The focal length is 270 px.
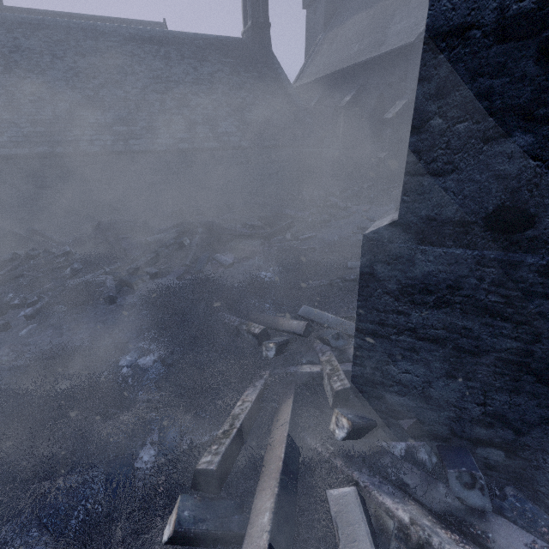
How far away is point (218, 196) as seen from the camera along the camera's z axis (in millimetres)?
14492

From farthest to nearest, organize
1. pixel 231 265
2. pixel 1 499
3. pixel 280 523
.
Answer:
1. pixel 231 265
2. pixel 1 499
3. pixel 280 523

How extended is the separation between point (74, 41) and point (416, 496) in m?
21.2

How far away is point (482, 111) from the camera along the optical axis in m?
1.41

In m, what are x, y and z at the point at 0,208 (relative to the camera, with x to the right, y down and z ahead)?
(-11.15, -2.67, 11.16)

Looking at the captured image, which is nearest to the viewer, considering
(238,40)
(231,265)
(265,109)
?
(231,265)

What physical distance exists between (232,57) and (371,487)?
2080cm

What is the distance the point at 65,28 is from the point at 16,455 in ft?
66.8

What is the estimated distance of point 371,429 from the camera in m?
2.51

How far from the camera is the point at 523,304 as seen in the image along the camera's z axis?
5.39ft

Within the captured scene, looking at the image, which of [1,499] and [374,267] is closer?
[374,267]

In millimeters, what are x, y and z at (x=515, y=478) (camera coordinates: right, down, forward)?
(1890, 1600, 2156)

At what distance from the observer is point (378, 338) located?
2.21 meters

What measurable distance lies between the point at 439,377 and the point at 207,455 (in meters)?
1.91

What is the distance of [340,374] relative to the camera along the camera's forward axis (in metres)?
2.92

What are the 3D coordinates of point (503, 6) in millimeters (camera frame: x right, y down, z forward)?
(1041, -1221, 1250)

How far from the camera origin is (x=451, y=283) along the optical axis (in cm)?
179

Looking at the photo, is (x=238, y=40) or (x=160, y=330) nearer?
(x=160, y=330)

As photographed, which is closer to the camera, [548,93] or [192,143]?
[548,93]

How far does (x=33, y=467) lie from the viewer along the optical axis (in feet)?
8.52

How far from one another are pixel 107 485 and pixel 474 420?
3.15 meters

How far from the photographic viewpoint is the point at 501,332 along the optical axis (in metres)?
1.76

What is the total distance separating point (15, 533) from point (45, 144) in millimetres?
13691
